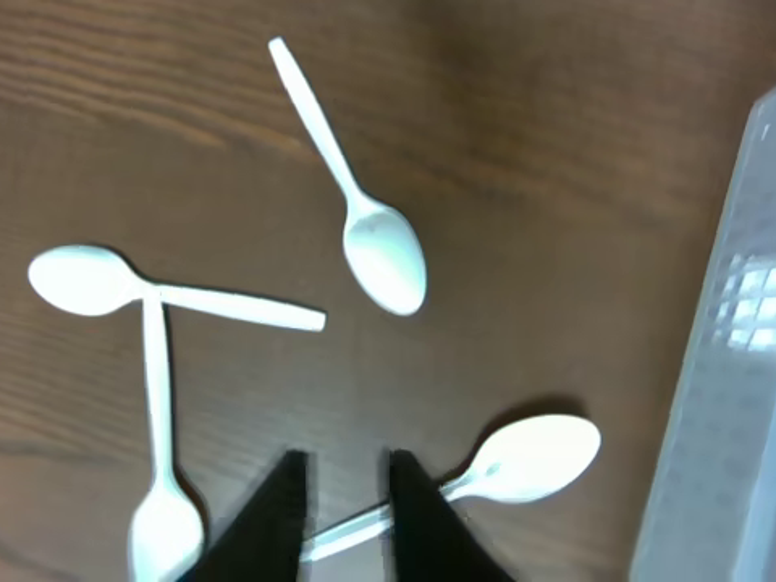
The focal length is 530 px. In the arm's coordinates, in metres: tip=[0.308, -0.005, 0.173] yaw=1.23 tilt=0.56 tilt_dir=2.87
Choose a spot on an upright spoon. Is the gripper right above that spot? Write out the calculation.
Upright spoon: at (157, 422)
Where the gripper would land: (353, 391)
Error right in the picture ≈ -0.105 m
Error up in the picture ≈ -0.019 m
Picture right, in the arm's axes = (cos(yaw), sin(yaw)) = (cos(1.23), sin(1.23)) = (0.334, 0.942)
Picture up, in the arm's axes = (-sin(yaw), cos(yaw)) = (-0.942, 0.334)
Move = error right × picture right + error up × picture up = -0.105 × (0.334, 0.942) + (-0.019) × (-0.942, 0.334) = (-0.017, -0.105) m
Target = tip + move = (0.308, -0.005) + (-0.017, -0.105) = (0.291, -0.110) m
Distance to move = √((-0.017)² + (-0.105)²) = 0.106 m
Lined up (within 0.02 m)? 0.106 ≥ 0.02, so no
